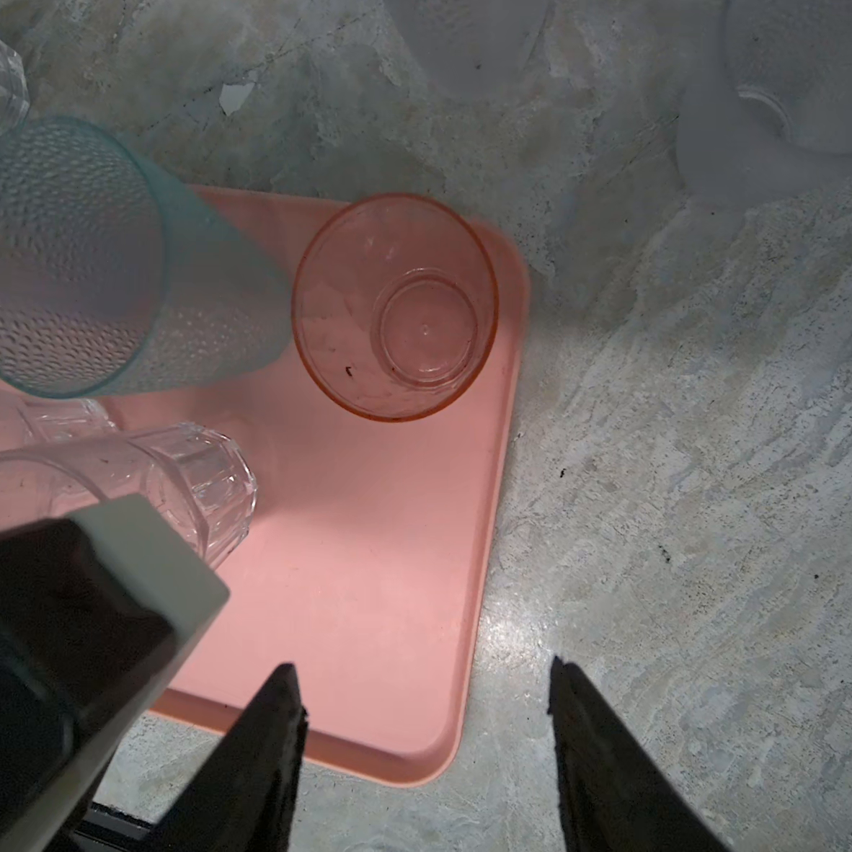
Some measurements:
Input: Fingertips: closer than 3in to the salmon-pink tray at (353, 574)?
A) Yes
B) No
Output: B)
